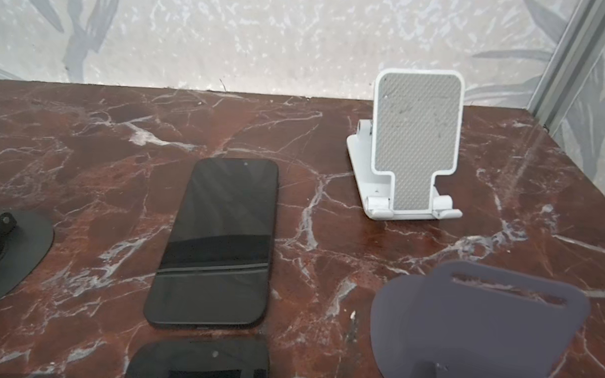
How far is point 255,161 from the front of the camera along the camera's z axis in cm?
29.6

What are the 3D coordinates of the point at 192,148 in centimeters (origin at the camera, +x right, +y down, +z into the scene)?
(-10.2, -3.4, 32.6)

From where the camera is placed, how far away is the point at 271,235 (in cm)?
23.9

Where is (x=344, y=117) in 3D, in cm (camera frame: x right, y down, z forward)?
(4.8, -7.3, 38.1)

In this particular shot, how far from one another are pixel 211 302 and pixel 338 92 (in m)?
0.332

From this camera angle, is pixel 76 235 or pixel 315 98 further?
pixel 315 98

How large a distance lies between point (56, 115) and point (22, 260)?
18.8cm

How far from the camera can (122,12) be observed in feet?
1.344

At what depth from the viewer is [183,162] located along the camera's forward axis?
310mm

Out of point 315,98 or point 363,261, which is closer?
point 363,261

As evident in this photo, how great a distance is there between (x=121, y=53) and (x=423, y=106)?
375 millimetres

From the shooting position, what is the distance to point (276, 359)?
18.0 cm

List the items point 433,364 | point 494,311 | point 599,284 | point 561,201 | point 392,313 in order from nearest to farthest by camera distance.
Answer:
point 494,311
point 433,364
point 392,313
point 599,284
point 561,201

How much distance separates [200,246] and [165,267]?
25mm

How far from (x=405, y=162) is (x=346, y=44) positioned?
0.752 feet

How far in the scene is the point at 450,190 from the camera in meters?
0.294

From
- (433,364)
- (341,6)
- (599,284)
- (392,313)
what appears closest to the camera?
(433,364)

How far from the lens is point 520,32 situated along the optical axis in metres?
0.407

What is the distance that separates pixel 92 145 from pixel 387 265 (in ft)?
0.934

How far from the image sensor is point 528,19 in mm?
398

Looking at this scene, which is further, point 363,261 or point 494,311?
point 363,261

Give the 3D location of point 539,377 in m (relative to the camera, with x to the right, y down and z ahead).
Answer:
(0.100, 0.074, 0.130)

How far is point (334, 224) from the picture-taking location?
25.9 centimetres
